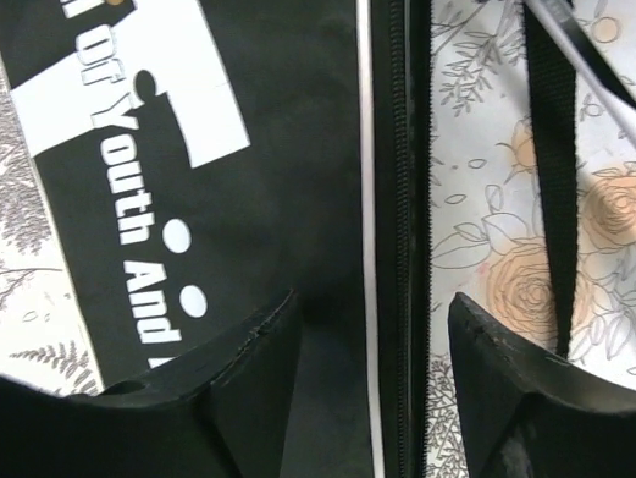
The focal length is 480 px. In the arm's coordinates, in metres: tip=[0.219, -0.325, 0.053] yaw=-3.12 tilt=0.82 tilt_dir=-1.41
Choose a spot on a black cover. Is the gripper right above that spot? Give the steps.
Black cover: at (267, 127)
Going straight down, the gripper lands at: (372, 303)
Gap right in the picture: about -0.032 m
Gap up in the picture: about 0.054 m
Picture right, in the arm's axes = (cos(yaw), sin(yaw)) = (cos(-3.12), sin(-3.12)) = (-1.000, -0.022)
Picture up, in the arm's axes = (-sin(yaw), cos(yaw)) = (0.022, -1.000)
Move = gap right * picture right + gap up * picture up = -0.032 * (-1.000, -0.022) + 0.054 * (0.022, -1.000) = (0.033, -0.053) m
New position = tip + move = (0.219, -0.325) + (0.033, -0.053) = (0.252, -0.378) m
Distance to move = sqrt(0.033^2 + (-0.053)^2) = 0.062 m
Lined up (within 0.02 m)? 0.062 >= 0.02, so no
